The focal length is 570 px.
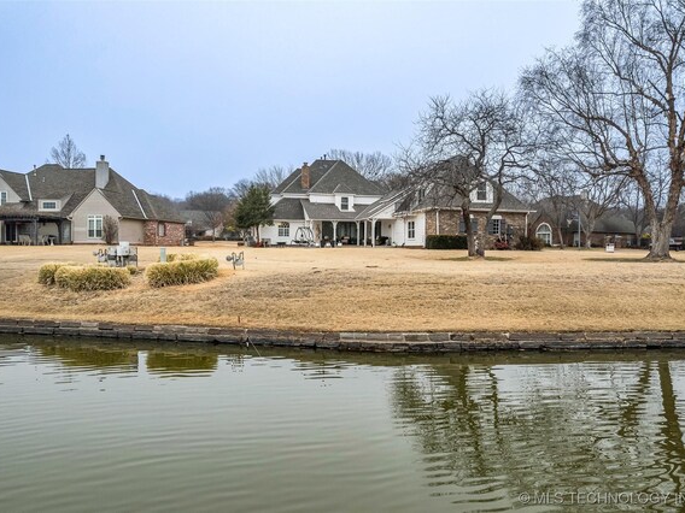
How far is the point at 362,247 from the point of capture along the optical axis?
44228mm

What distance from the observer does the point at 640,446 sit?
249 inches

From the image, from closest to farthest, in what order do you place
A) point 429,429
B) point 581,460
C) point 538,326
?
point 581,460 → point 429,429 → point 538,326

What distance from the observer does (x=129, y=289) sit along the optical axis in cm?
1813

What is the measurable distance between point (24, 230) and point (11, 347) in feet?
114

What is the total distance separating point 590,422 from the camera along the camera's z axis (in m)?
7.29

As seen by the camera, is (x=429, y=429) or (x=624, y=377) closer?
(x=429, y=429)

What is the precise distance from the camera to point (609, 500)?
16.3 feet

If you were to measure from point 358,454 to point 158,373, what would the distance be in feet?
18.3

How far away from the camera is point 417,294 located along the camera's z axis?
1637 cm

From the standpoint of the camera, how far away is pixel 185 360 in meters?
11.8

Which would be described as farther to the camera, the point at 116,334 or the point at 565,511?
the point at 116,334

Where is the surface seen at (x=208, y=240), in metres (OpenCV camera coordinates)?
(-17.26, -2.10, 73.66)

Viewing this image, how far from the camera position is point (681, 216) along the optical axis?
236 ft

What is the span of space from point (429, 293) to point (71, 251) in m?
24.6

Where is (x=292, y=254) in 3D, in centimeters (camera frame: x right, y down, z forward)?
(-280, -10, 3203)

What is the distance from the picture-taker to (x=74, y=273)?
60.0ft

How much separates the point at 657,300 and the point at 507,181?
13733mm

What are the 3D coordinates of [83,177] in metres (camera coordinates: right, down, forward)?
(-21.49, -6.57, 47.86)

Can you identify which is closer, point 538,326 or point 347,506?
point 347,506

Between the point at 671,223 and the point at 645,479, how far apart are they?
27.3 metres

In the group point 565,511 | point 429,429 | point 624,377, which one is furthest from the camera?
point 624,377

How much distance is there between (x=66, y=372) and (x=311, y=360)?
14.9ft
